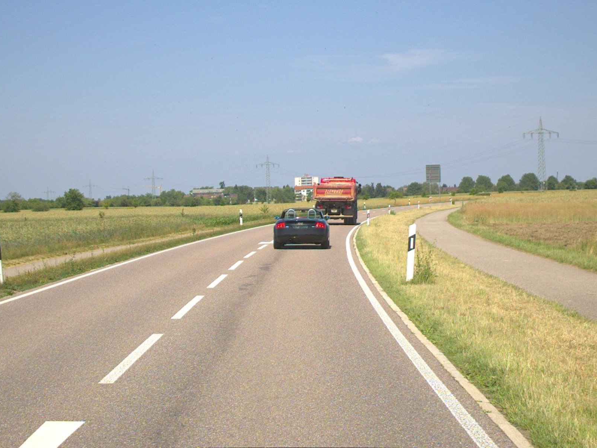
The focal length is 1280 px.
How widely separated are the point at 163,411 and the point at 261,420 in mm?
804

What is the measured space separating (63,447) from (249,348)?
5.40 meters

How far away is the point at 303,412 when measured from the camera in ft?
30.2

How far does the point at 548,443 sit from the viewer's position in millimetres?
8123

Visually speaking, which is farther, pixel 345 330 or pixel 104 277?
pixel 104 277

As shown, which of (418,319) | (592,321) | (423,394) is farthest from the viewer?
(592,321)

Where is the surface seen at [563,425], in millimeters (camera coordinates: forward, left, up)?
(8374, -1730, -1306)

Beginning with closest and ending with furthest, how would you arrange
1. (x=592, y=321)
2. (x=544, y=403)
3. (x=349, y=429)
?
(x=349, y=429)
(x=544, y=403)
(x=592, y=321)

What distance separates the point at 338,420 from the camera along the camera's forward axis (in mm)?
8902

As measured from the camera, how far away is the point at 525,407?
9.23 meters

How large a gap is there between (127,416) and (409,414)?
6.56 feet

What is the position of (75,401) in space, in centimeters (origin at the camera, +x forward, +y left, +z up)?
(959, 167, -132)

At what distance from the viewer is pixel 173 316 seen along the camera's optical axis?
1683 cm

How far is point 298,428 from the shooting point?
8.61 metres

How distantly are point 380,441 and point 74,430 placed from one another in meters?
2.02

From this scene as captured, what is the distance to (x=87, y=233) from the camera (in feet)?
198

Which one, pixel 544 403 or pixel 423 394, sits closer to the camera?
pixel 544 403

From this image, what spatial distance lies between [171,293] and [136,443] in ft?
42.4

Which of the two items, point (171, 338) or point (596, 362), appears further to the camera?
point (171, 338)

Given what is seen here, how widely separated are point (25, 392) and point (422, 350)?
4.53 meters

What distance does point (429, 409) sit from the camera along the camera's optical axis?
950cm

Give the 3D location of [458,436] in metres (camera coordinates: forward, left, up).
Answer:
(8.31, -1.04, -1.37)

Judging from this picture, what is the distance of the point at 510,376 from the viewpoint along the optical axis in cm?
1064
